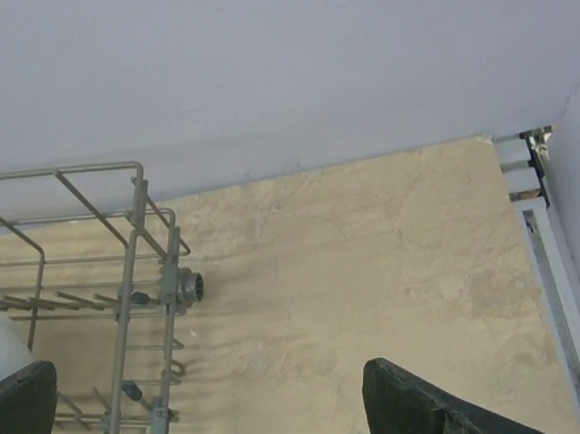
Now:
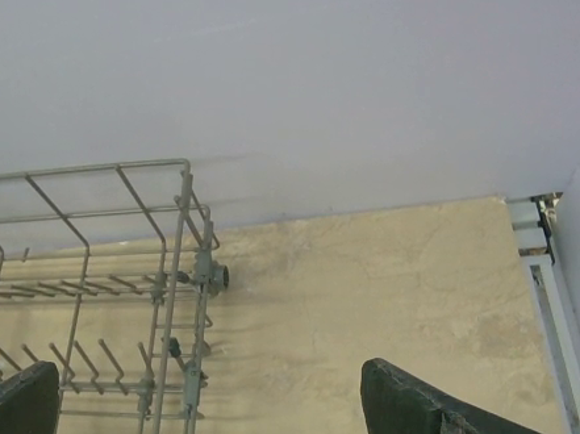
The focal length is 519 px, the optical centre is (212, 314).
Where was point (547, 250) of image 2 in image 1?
[541, 192]
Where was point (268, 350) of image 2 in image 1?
[241, 329]
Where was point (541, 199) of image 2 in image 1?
[530, 134]
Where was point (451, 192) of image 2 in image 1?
[431, 135]
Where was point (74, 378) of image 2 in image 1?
hidden
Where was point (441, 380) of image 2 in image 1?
[431, 348]
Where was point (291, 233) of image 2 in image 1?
[257, 195]
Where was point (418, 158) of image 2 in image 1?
[392, 98]
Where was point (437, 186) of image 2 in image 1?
[415, 129]
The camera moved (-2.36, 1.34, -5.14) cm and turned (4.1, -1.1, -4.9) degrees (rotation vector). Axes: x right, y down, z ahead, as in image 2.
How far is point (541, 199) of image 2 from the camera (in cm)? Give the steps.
Match in image 1: (530, 134)
Lens distortion: small
With the camera's turn undone = (530, 134) rotated by (-4.1, 1.1, 4.9) degrees = (550, 200)
Disparity in x = 550 - 541 = 9 px, too small to triangulate
Depth ~ 51.8 cm
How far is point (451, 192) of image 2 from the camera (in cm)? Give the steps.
Match in image 1: (431, 135)
Lens distortion: small
With the camera's turn undone = (431, 135) rotated by (-4.1, 1.1, 4.9) degrees = (451, 194)
Disparity in y = 194 - 192 = 2 px, too small to triangulate
Depth ~ 51.2 cm
